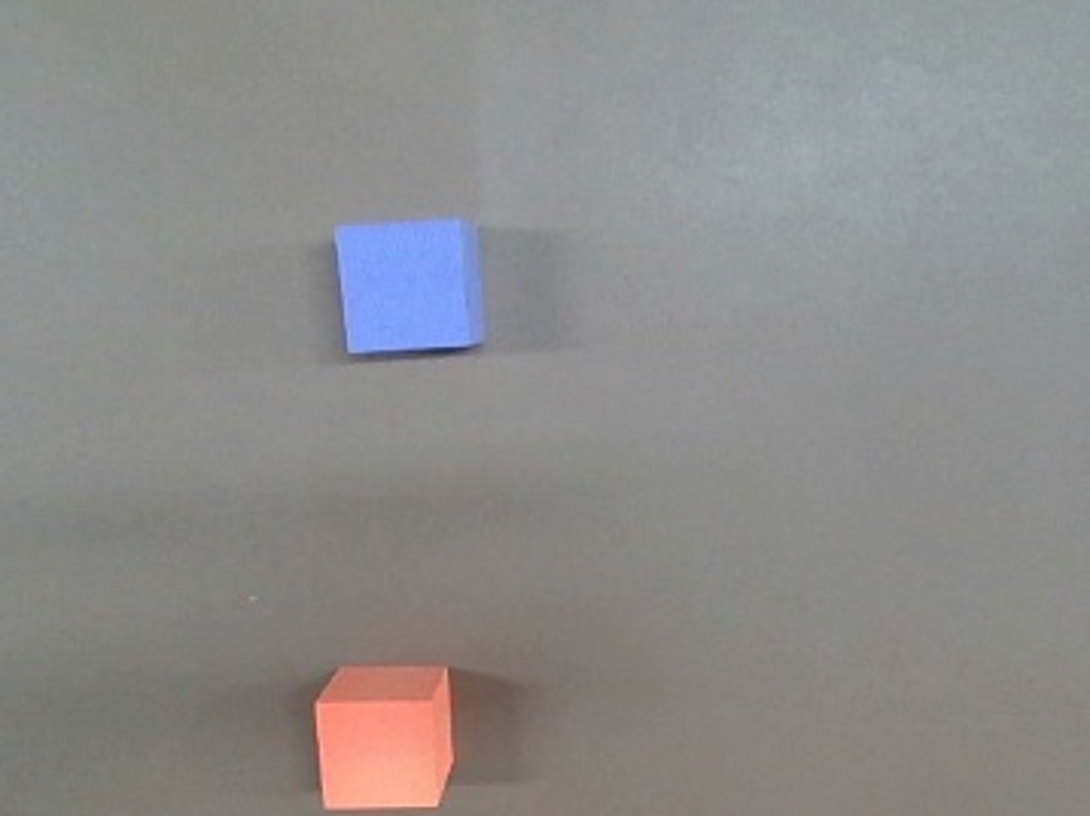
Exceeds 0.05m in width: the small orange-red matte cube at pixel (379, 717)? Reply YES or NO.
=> YES
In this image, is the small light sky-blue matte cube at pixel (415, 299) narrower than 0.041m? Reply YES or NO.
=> NO
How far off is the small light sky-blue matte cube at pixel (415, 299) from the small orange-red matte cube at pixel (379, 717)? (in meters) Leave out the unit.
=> 0.214
